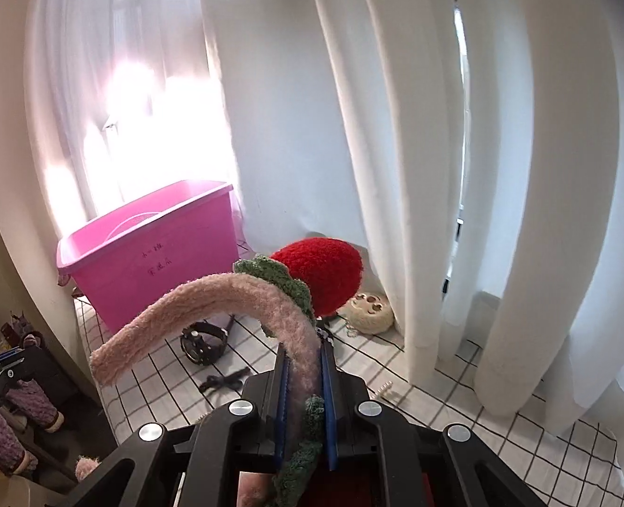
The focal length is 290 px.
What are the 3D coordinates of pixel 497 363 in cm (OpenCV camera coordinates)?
(19.2, 10.6, 23.5)

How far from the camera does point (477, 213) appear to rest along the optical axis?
240 millimetres

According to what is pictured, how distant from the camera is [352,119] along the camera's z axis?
0.274m

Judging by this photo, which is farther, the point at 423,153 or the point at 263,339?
the point at 263,339

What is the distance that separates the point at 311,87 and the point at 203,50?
309 millimetres

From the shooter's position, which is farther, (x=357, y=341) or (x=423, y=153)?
(x=357, y=341)

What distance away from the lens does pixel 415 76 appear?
182 mm

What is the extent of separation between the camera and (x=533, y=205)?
17.4 centimetres

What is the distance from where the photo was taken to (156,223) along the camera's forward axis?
0.399 m

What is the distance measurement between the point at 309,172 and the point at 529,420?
475mm

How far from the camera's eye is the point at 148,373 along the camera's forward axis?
360 mm

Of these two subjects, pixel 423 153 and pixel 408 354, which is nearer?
pixel 423 153

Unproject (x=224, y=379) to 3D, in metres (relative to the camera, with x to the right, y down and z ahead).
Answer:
(-0.114, 0.161, 0.336)

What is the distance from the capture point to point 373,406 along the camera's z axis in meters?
0.073

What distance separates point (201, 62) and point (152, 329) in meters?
0.617

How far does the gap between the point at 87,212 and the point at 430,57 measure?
934 mm

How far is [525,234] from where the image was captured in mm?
190

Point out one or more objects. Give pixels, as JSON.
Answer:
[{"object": "fluffy pink headband", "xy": [219, 289]}]
